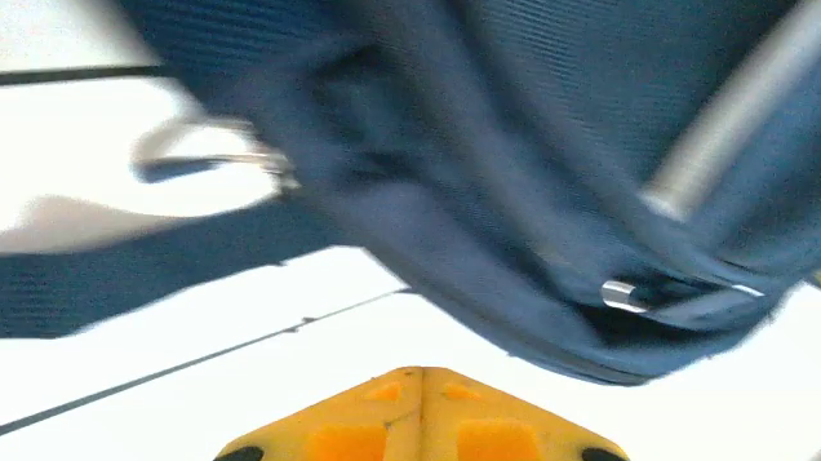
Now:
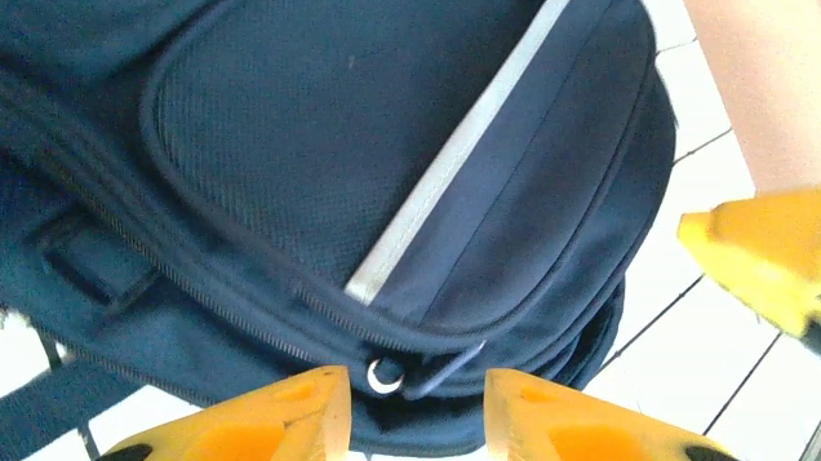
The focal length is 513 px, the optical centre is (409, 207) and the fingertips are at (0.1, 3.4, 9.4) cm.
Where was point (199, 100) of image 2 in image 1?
out of view
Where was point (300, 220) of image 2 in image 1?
[600, 109]
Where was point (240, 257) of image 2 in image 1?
[529, 136]
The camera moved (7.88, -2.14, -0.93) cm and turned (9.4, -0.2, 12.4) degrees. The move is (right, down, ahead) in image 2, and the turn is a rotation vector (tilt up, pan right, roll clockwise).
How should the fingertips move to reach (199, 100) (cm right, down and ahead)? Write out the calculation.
Same point in image 1: out of view, so can't triangulate
Depth by eye: about 16.2 cm
Right of the camera = (x - centre x) * depth / focal length = (199 - 409) * 16.2 / 513 = -6.6 cm
Down from the camera = (y - centre y) * depth / focal length = (100 - 207) * 16.2 / 513 = -3.4 cm
Offset = (right, down, depth) - fingertips = (-6.6, -3.4, 16.2) - (0.1, 3.4, 9.4) = (-6.7, -6.8, 6.8) cm
Between the fingers? no
